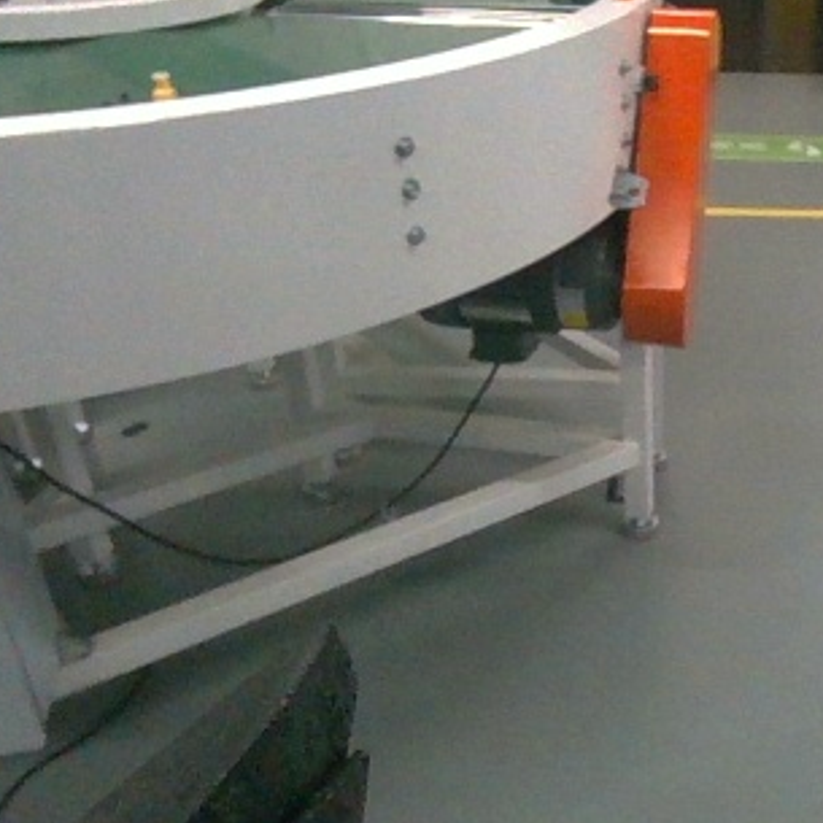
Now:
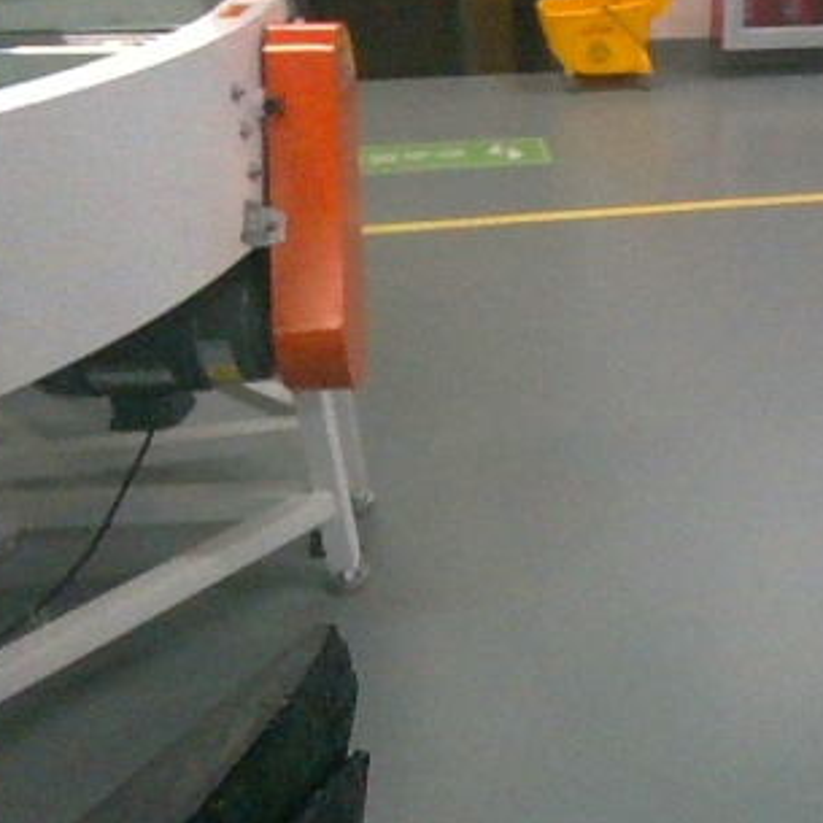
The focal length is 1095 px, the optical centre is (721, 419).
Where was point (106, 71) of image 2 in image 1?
[532, 40]
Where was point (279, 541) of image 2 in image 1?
[591, 479]
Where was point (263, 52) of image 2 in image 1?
[647, 34]
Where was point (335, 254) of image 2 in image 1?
[684, 223]
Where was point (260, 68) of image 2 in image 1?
[643, 48]
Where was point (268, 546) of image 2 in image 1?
[581, 482]
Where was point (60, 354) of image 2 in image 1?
[464, 282]
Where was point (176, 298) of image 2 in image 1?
[555, 245]
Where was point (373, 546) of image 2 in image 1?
[664, 499]
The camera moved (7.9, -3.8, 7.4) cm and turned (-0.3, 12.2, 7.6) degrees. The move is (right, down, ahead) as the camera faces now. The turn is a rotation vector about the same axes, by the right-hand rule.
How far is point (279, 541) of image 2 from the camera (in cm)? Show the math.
In image 1: (591, 479)
Lens distortion: small
Without the rotation = (591, 479) rotated by (0.3, -12.2, -7.6) degrees = (355, 510)
Disparity in x = 355 - 279 = 76 px
Pixels from centre = 355 - 721 = -366 px
Depth = (focal length × move right - pixels from centre × move ahead) / disparity = (1095 × 7.9 - (-366) × 7.4) / 76 = (8650.5 - (-2708.4)) / 76 = 11358.9 / 76 = 149.5 cm
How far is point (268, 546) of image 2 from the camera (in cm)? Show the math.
In image 1: (581, 482)
Lens distortion: small
Without the rotation = (581, 482) rotated by (0.3, -12.2, -7.6) degrees = (344, 514)
Disparity in x = 344 - 268 = 76 px
Pixels from centre = 344 - 721 = -377 px
Depth = (focal length × move right - pixels from centre × move ahead) / disparity = (1095 × 7.9 - (-377) × 7.4) / 76 = (8650.5 - (-2789.8)) / 76 = 11440.3 / 76 = 150.5 cm
